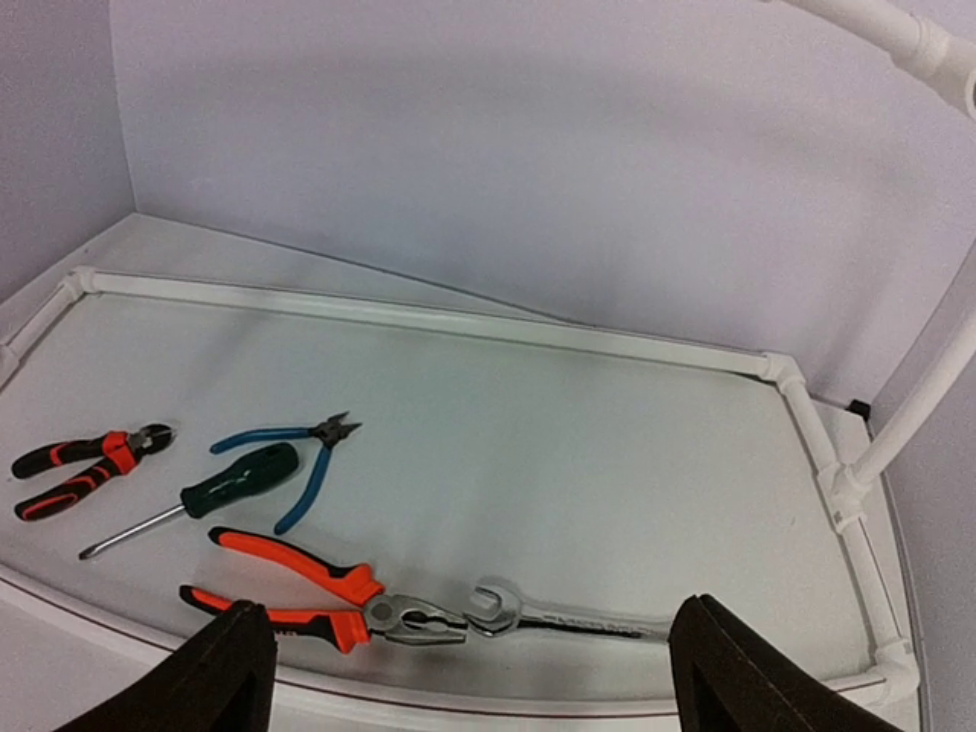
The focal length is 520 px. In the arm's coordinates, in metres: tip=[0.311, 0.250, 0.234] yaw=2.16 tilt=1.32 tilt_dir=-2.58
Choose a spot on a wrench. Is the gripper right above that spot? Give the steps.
Wrench: pixel (510, 613)
Spot straight below the gripper: below the picture
Offset right in the picture ≈ 0.049 m
Offset up in the picture ≈ 0.102 m
Picture right, in the arm's axes = (cos(yaw), sin(yaw)) = (cos(2.16), sin(2.16)) = (-0.556, 0.831)
Picture up, in the arm's axes = (-sin(yaw), cos(yaw)) = (-0.831, -0.556)
Move = offset right × picture right + offset up × picture up = 0.049 × (-0.556, 0.831) + 0.102 × (-0.831, -0.556) = (-0.112, -0.016) m
Target = tip + move = (0.311, 0.250) + (-0.112, -0.016) = (0.199, 0.234) m
Distance to move = √((-0.112)² + (-0.016)²) = 0.113 m
Lined up (within 0.02 m)? 0.113 ≥ 0.02, so no
